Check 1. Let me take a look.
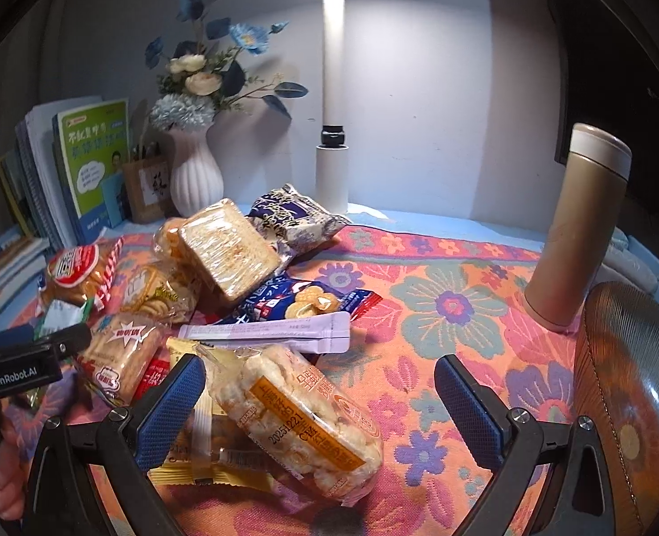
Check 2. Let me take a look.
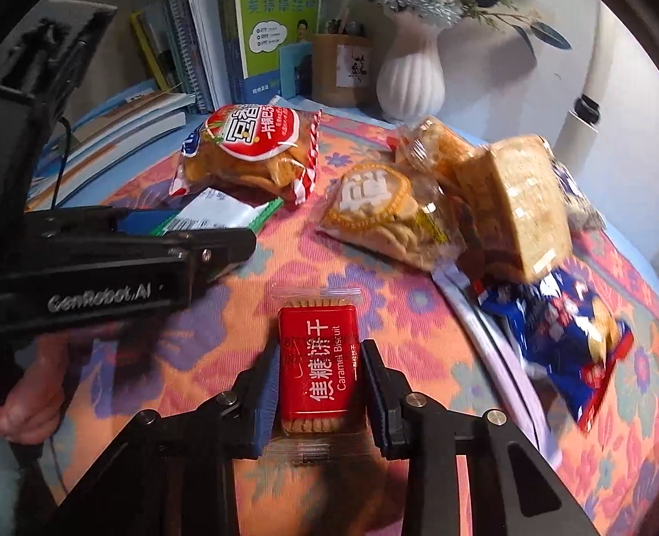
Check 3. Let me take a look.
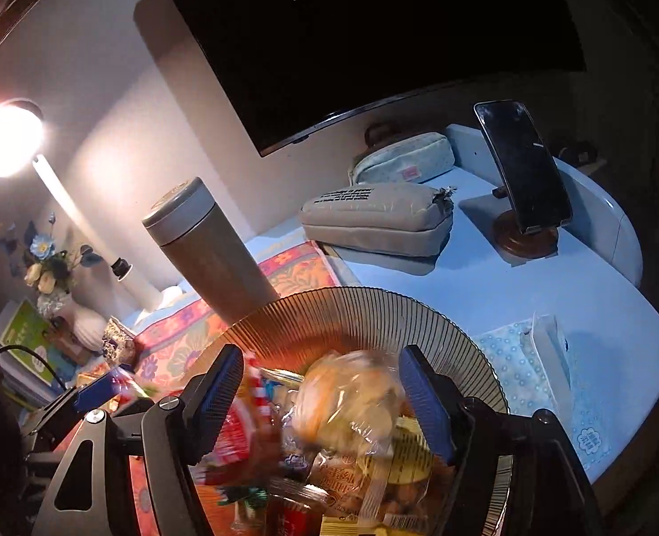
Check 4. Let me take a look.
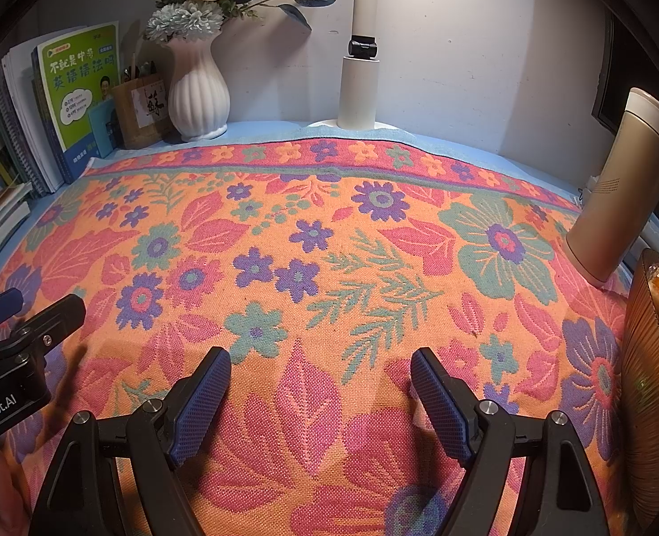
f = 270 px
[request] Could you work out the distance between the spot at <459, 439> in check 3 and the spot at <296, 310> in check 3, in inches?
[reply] 8.1
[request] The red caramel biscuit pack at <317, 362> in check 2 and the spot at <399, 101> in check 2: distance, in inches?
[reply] 13.1
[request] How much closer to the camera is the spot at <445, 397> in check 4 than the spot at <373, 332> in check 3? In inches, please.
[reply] 5.9
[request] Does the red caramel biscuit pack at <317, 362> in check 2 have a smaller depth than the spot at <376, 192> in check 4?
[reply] Yes.
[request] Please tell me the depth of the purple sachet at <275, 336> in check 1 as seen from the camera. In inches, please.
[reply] 6.2
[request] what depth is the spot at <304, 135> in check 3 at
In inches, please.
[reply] 14.2
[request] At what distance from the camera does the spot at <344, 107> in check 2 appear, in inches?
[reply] 14.9
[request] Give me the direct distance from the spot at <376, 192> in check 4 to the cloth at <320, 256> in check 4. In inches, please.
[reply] 3.6
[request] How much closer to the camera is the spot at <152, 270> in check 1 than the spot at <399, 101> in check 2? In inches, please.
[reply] 3.5
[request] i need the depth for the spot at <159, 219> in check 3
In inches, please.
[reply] 7.7
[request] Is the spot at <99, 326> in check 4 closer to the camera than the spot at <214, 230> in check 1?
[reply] Yes.
